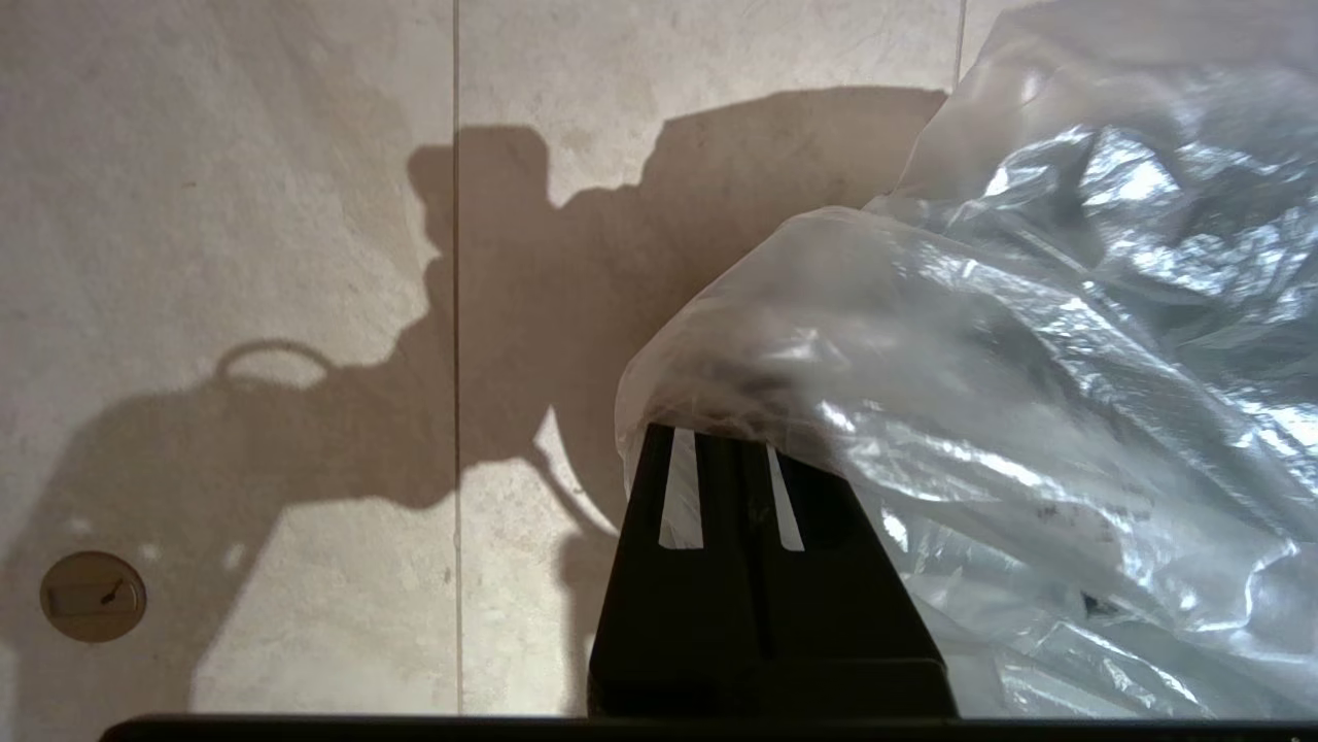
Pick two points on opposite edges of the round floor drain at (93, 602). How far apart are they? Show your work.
Actual size ≈ 6.0 cm
Endpoints: (93, 551), (93, 642)
Apparent size = 642 − 551 = 91 px
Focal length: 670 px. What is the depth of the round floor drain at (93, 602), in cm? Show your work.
Distance from the camera = focal length × actual size ÷ apparent size = 670 × 6.0 ÷ 91 = 44.2 cm
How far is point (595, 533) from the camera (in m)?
0.444
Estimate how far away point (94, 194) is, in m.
0.386
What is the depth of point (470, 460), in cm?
43.1
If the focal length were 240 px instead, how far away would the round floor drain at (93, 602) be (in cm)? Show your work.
Distance from the camera = focal length × actual size ÷ apparent size = 240 × 6.0 ÷ 91 = 15.8 cm
